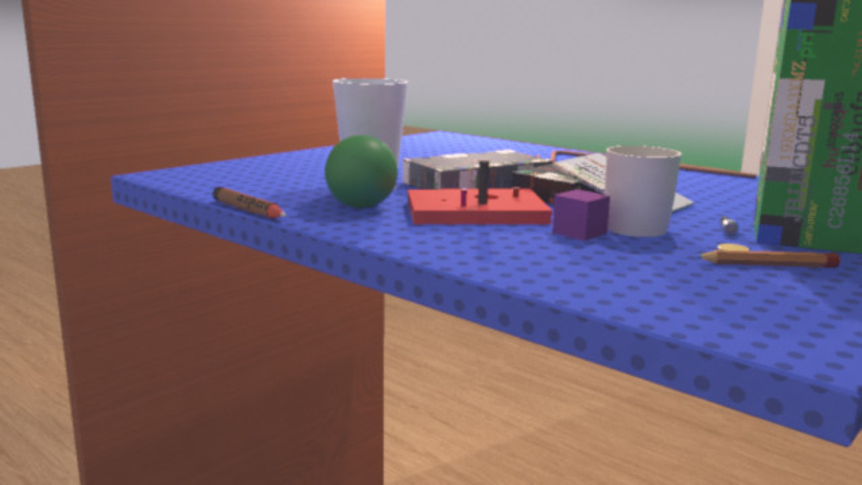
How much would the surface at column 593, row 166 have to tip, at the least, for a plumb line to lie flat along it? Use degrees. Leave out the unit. 72
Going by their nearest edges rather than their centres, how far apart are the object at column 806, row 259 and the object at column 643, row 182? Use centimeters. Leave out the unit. 7.1
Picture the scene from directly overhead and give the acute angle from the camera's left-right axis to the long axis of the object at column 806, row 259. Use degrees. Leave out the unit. 2
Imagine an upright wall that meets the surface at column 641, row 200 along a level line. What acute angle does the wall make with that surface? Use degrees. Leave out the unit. 4
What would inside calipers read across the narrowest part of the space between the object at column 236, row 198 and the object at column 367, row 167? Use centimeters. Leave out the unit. 5.0
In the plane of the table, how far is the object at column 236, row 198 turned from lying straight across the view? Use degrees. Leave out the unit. 45
